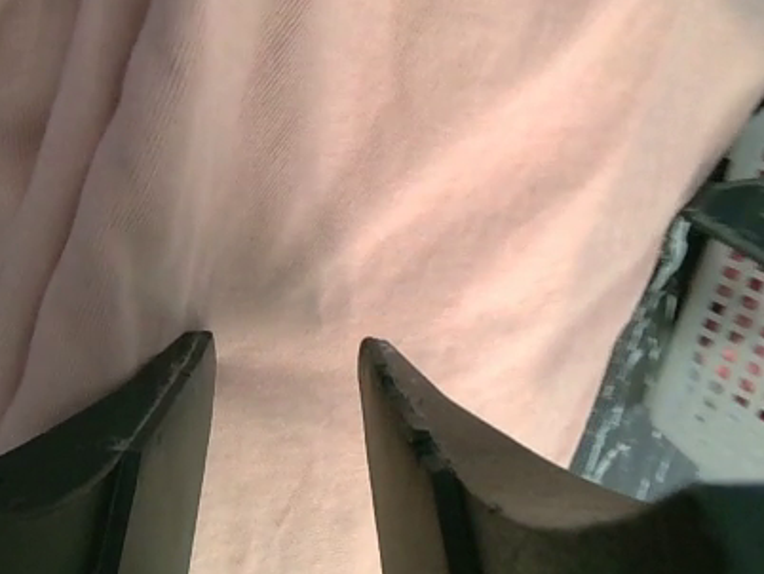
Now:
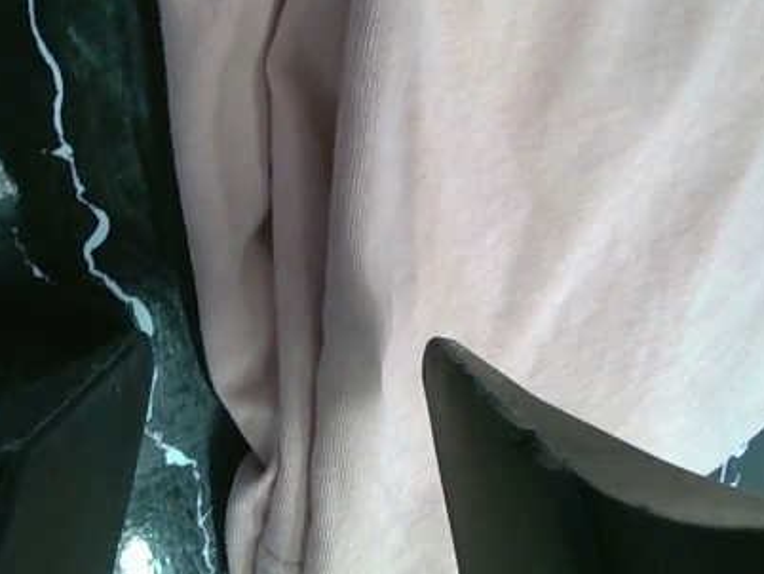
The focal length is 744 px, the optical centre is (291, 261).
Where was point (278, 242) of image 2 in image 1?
moved
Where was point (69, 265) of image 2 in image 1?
moved
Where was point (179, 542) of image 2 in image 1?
out of view
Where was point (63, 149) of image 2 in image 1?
out of view
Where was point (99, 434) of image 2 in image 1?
on the gripper
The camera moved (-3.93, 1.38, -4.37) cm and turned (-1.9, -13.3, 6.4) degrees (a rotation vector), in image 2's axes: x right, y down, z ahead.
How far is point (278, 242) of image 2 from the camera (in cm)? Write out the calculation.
In image 1: it moved, so can't triangulate
Depth ≈ 14.4 cm
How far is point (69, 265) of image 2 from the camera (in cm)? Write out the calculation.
In image 1: it moved, so can't triangulate
Depth ≈ 14.0 cm
